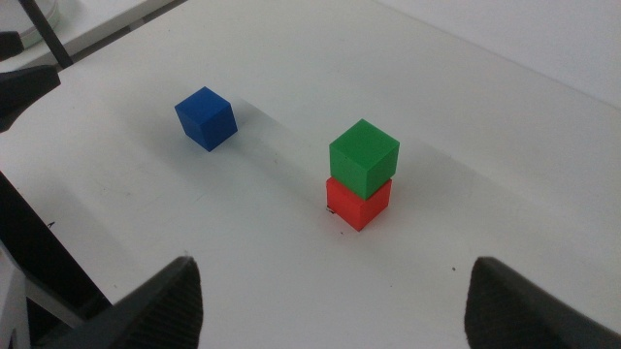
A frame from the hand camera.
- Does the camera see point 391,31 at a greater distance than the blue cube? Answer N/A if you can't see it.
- Yes
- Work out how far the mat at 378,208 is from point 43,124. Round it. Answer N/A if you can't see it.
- N/A
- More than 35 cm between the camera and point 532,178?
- Yes
